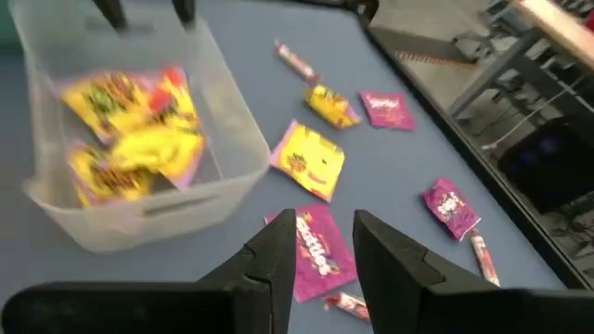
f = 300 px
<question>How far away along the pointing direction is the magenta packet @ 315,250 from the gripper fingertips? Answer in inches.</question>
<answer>5.4 inches</answer>
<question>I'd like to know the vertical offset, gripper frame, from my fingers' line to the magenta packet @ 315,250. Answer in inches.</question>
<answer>down: 4.5 inches</answer>
